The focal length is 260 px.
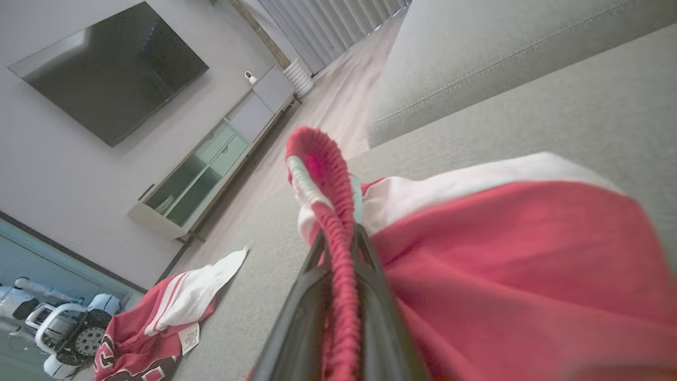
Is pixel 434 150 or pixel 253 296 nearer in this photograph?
pixel 434 150

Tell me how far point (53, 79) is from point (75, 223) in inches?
39.30

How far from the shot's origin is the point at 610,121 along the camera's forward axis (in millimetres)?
141

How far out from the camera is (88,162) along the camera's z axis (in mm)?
1803

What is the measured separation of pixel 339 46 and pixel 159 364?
3.964 meters

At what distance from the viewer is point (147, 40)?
83.90 inches

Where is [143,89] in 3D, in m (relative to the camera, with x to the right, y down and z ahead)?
(-1.593, -0.989, 2.062)

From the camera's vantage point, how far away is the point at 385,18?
119.88 inches

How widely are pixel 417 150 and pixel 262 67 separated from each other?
11.169 feet

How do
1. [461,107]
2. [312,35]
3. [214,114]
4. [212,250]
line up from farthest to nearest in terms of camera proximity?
[312,35] → [214,114] → [212,250] → [461,107]

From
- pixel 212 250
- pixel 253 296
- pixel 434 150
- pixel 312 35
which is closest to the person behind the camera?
pixel 434 150

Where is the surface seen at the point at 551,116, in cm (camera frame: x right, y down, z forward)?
(14.6, -6.6, 17.5)

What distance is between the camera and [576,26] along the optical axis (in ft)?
0.958

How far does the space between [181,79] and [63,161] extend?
1143 millimetres

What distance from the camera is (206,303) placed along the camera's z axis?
0.315 meters

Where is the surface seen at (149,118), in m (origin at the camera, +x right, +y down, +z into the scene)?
(-1.582, -0.775, 2.137)

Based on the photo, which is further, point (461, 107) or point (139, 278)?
point (139, 278)

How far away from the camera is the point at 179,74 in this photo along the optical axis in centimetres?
229.7

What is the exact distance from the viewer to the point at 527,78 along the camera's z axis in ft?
1.107

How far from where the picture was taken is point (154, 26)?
218.6 centimetres

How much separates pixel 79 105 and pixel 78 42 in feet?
1.665

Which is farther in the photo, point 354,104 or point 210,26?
point 210,26

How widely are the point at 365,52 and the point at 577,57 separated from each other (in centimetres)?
272.7
